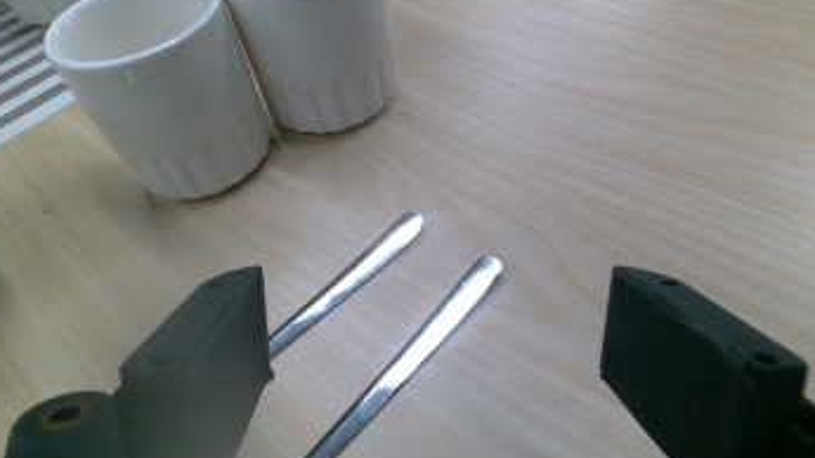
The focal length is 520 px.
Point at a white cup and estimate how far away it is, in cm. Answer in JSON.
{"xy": [126, 67], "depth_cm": 16.4}
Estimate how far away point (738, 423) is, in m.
0.07
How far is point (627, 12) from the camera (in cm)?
26.0
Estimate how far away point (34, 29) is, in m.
0.34
